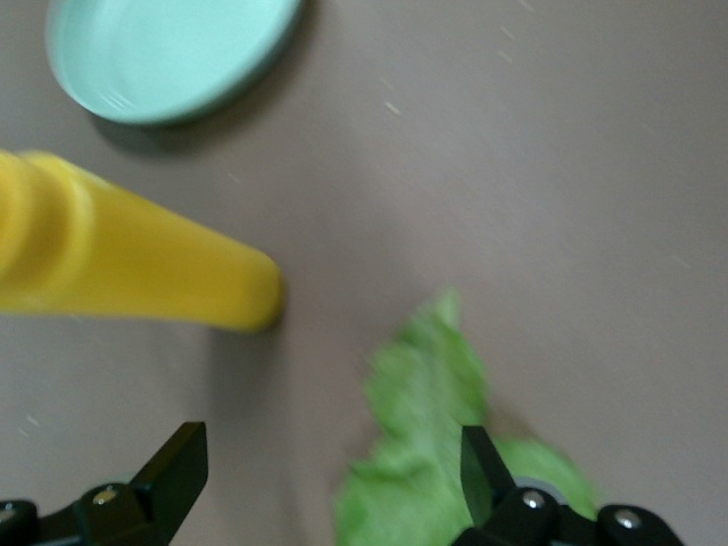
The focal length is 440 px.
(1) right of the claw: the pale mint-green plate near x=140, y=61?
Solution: No.
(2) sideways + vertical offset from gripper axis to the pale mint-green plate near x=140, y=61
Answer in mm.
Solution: It's 153 millimetres left and 196 millimetres up in the gripper's frame.
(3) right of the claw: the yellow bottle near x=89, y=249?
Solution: No.
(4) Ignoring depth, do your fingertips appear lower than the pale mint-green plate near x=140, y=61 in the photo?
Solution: Yes.
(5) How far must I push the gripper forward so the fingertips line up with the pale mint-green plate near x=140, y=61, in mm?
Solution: About 180 millimetres along the axis.
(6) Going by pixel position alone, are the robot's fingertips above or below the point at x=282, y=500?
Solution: The robot's fingertips appear above the point at x=282, y=500 in the photo.
